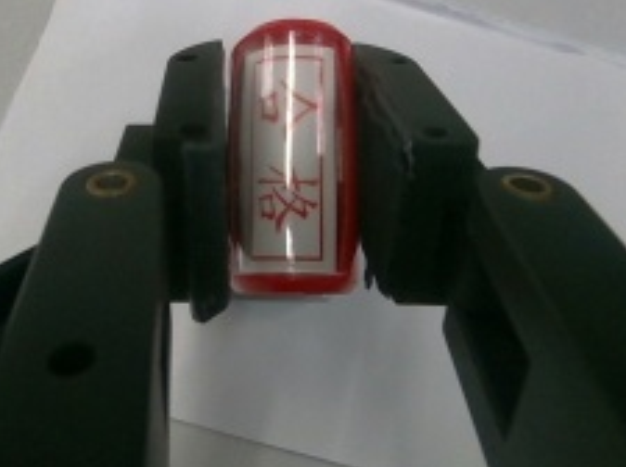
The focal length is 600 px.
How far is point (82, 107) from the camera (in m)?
0.137
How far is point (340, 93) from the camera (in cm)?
10.5
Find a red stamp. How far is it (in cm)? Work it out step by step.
Pixel: (293, 165)
Edge pixels: (293, 20), (293, 293)
Size in the image = 293 − 20 = 273 px
Physical size ≈ 4.7 cm
Depth = focal length × physical size ÷ size in the image = 600 × 4.7 ÷ 273 = 10.3 cm
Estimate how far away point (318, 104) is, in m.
0.103
